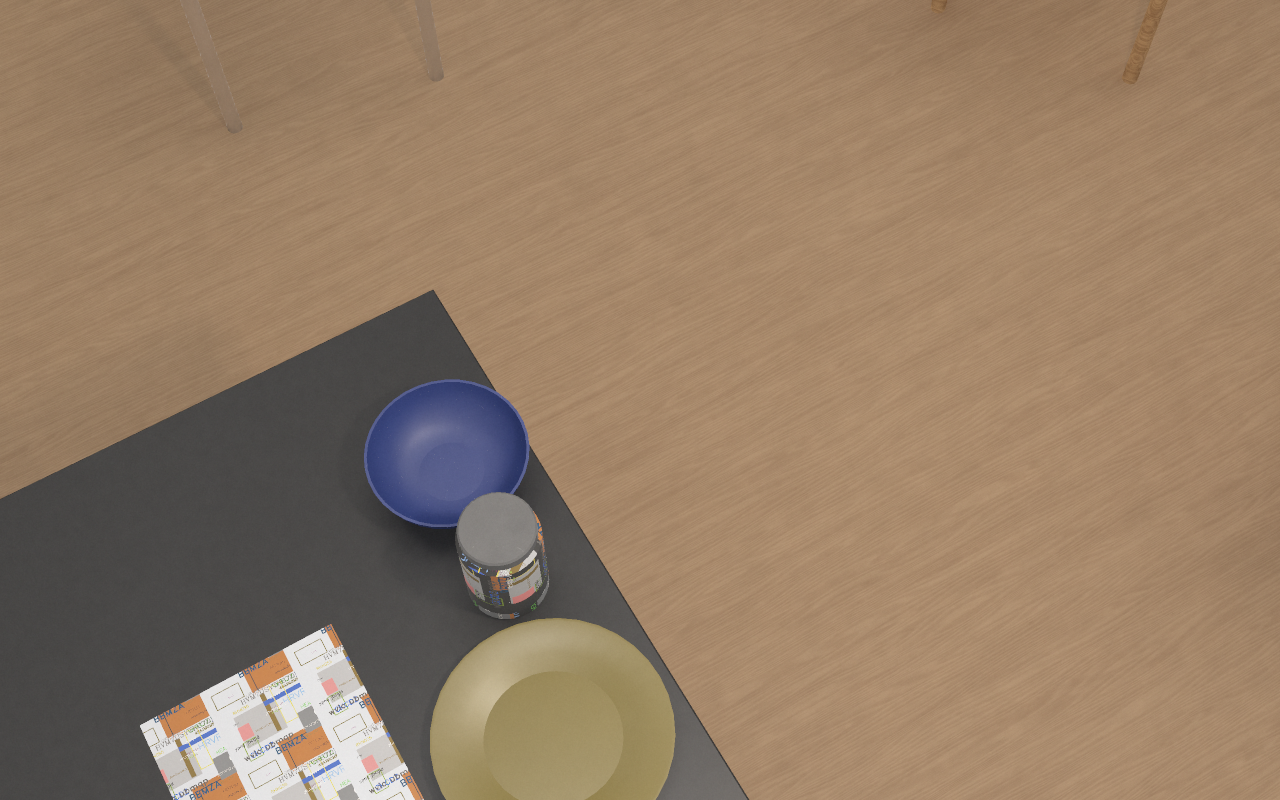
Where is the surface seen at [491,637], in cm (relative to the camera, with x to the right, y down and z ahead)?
(-14.9, 23.9, 168.3)

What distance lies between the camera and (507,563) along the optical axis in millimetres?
1594

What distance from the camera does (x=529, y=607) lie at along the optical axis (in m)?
1.698

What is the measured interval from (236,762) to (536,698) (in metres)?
0.300

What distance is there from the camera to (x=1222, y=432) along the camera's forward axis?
2.737 m

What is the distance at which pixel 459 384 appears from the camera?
1791mm

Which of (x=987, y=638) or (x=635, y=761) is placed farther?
(x=987, y=638)

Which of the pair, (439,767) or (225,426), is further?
(225,426)

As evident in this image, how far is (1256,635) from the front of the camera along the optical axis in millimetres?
2569

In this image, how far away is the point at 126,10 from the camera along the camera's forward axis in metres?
3.200

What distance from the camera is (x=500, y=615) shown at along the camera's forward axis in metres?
1.698

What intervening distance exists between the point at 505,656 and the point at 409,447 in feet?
0.863

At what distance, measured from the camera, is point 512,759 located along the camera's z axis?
1638mm

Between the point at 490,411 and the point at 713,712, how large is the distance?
899mm

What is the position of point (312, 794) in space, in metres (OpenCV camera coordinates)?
(-0.318, 0.383, 1.628)

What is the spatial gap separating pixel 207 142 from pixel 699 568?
3.996ft

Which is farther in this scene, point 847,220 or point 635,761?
point 847,220

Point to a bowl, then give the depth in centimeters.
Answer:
(444, 451), 180.1 centimeters
